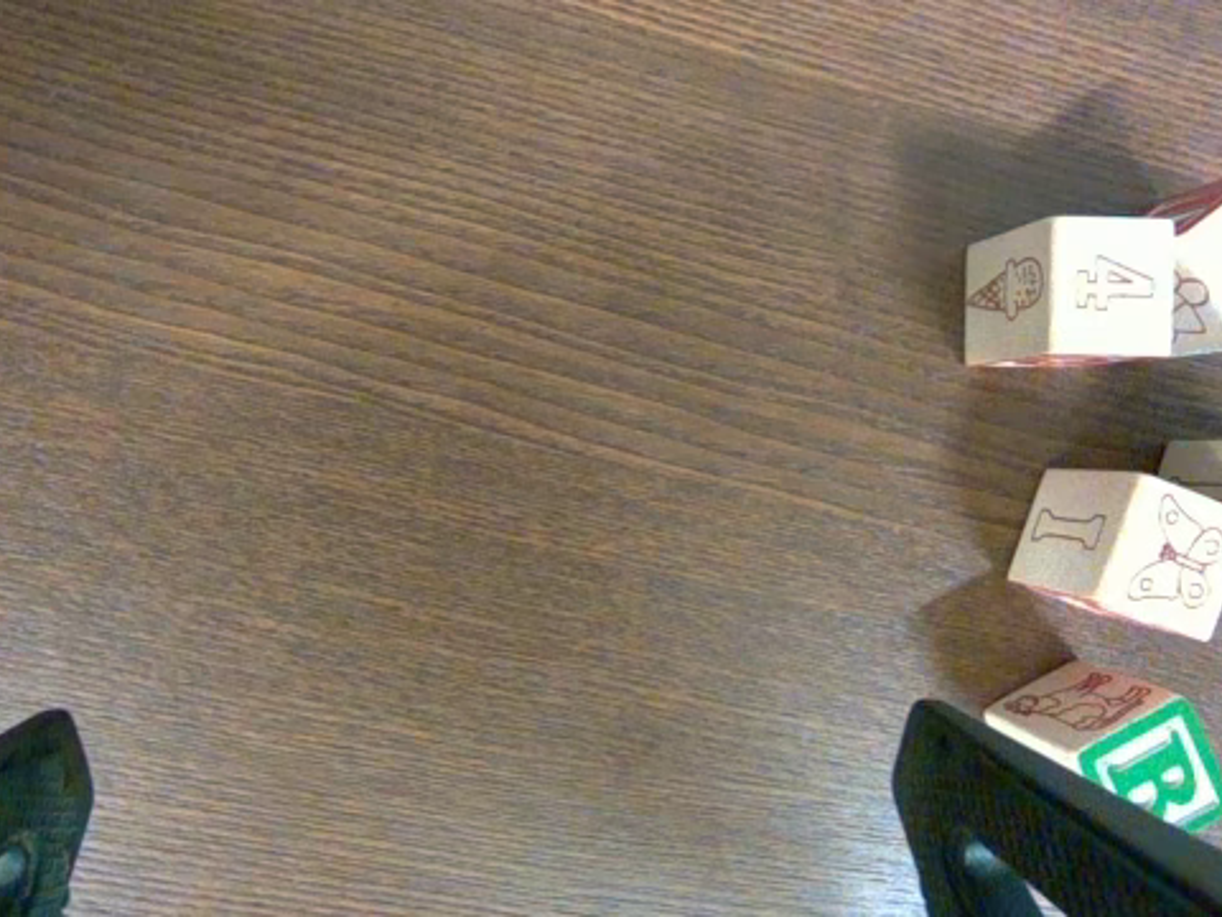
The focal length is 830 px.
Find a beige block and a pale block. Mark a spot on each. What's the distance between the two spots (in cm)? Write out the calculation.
Beige block: pixel (1126, 548), depth: about 18.0 cm
Pale block: pixel (1070, 278), depth: about 17.8 cm
Offset in the image plane: about 6.1 cm
Depth offset = 18.0 - 17.8 = 0.2 cm
Total distance = sqrt(offset in the image plane^2 + depth offset^2) = sqrt(6.1^2 + 0.2^2) = 6.1 cm
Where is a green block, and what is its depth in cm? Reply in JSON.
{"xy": [1149, 762], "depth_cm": 18.1}
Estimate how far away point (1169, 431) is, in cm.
21.4
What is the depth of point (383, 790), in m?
0.198
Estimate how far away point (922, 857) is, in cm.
8.8
